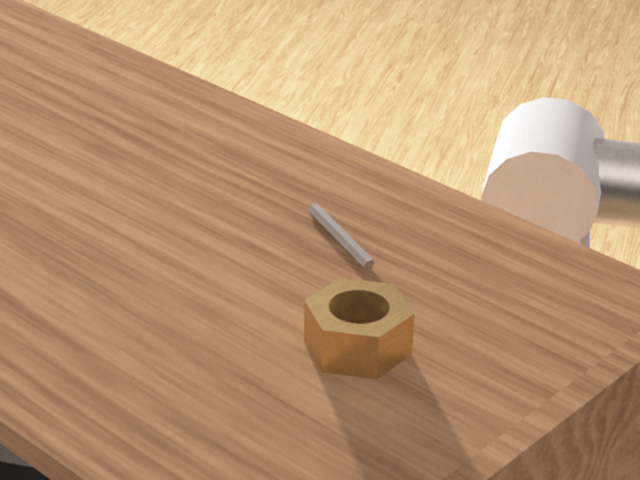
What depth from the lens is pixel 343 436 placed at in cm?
46.8

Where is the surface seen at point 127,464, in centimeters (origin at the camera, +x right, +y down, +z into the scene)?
(-5.8, 6.8, 45.5)

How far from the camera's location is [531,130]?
1.00 meters

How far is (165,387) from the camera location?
0.49 meters

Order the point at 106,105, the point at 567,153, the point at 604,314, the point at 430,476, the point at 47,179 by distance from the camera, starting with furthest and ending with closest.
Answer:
the point at 567,153 > the point at 106,105 > the point at 47,179 > the point at 604,314 > the point at 430,476

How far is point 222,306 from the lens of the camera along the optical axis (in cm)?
52.9

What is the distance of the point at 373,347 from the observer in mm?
487

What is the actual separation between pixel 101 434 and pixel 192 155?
185 mm

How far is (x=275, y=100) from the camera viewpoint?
11.884 feet

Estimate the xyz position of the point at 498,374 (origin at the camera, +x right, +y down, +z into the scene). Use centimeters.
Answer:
(5.9, 4.4, 49.7)

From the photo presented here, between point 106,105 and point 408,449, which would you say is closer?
point 408,449

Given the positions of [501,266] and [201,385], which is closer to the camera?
[201,385]

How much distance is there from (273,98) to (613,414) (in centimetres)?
316.0

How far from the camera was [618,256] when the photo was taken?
9.963 ft

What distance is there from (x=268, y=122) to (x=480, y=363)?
0.627 ft

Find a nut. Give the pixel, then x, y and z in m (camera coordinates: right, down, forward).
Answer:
(358, 341), at (0.012, 0.033, 0.487)

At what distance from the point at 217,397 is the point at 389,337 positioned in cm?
5.9

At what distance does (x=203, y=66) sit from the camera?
12.407 feet
